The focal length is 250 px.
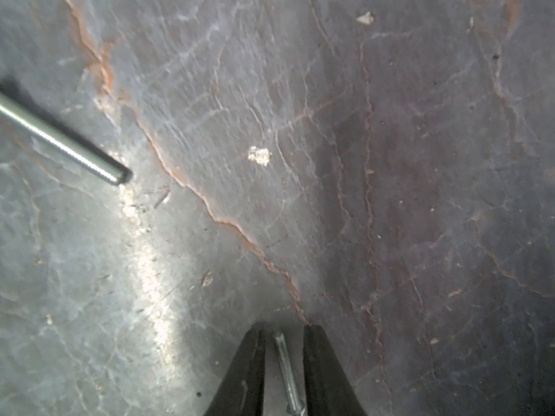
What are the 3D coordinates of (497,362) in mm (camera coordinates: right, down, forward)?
(106, 69, 120)

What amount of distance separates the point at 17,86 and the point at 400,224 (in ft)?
0.454

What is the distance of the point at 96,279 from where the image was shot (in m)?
0.091

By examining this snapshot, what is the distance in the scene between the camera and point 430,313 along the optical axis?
0.111 m

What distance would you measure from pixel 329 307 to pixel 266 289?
0.027m

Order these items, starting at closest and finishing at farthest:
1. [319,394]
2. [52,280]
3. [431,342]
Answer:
[319,394], [52,280], [431,342]

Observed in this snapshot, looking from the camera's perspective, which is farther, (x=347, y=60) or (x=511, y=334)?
(x=511, y=334)

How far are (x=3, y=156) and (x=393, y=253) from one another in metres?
0.140

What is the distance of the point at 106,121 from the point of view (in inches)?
3.30

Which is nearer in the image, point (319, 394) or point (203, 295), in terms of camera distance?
point (319, 394)

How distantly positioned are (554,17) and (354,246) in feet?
0.397

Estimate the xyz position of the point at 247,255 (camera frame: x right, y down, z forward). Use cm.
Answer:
(-1.1, 1.7, 9.7)

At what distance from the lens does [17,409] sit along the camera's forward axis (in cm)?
9.3

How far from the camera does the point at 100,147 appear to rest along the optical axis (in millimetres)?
85

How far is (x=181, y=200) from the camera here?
3.56 inches

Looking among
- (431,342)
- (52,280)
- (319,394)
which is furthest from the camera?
(431,342)

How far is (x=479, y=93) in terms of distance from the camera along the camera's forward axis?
10.0cm

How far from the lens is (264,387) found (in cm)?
10.5

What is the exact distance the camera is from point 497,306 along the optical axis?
0.380ft

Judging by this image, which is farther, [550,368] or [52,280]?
[550,368]

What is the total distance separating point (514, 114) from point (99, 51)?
15.8 centimetres

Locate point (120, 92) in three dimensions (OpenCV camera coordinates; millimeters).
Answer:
(-51, -35, 83)

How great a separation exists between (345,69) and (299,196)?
0.152ft
